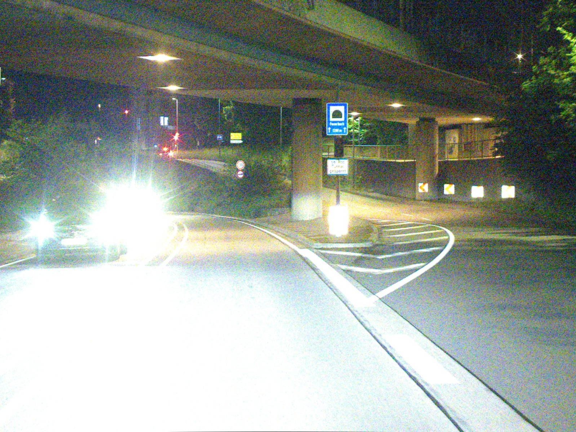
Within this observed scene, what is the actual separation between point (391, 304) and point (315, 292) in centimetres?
213

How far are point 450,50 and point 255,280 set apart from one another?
33020mm

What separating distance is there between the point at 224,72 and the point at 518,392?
31.7m

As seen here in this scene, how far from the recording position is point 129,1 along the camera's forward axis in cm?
2775

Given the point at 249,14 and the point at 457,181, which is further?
the point at 457,181

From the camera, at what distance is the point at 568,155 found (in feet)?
143

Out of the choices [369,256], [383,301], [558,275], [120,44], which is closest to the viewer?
[383,301]

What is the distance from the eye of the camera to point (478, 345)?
11.9 meters

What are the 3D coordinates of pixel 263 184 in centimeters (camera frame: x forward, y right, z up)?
(7401, -147, 188)

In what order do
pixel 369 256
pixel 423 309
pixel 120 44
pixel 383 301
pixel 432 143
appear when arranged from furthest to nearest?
pixel 432 143, pixel 120 44, pixel 369 256, pixel 383 301, pixel 423 309

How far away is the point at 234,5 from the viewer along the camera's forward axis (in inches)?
1229

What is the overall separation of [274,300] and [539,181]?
3851 cm

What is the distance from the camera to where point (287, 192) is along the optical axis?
70293mm

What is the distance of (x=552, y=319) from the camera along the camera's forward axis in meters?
14.1

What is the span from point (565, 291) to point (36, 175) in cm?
2939

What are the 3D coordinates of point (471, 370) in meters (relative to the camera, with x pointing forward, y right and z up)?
(10.30, 1.53, -1.28)

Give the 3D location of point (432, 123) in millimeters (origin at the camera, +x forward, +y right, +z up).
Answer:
(72046, 8430, 5374)

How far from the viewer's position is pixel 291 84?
4549 centimetres

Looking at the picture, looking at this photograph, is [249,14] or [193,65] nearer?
[249,14]

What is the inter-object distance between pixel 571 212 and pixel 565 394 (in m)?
35.5

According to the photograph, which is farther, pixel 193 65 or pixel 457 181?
pixel 457 181

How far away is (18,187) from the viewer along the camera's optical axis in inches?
1662

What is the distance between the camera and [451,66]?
50893mm
